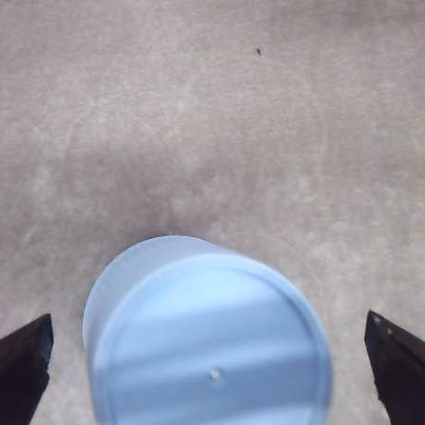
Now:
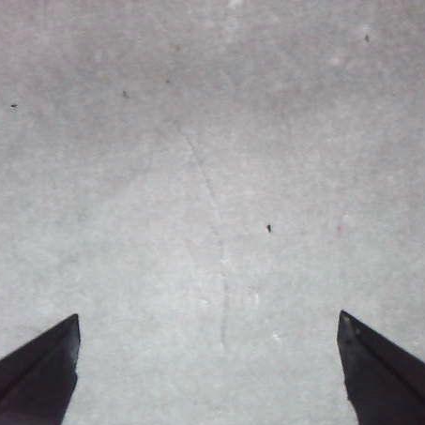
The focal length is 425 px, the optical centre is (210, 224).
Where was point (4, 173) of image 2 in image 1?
out of view
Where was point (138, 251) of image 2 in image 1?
out of view
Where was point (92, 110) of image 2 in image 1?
out of view
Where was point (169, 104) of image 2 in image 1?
out of view
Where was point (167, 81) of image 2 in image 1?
out of view
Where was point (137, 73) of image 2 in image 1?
out of view
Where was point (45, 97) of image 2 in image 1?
out of view
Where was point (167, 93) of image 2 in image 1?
out of view
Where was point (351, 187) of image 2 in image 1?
out of view
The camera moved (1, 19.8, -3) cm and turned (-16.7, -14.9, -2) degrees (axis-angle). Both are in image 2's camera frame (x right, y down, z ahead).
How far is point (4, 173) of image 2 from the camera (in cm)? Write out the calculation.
Same point in image 1: out of view, so can't triangulate
Depth ≈ 28.6 cm
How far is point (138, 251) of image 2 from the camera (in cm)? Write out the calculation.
Same point in image 1: out of view, so can't triangulate
Depth ≈ 28.5 cm
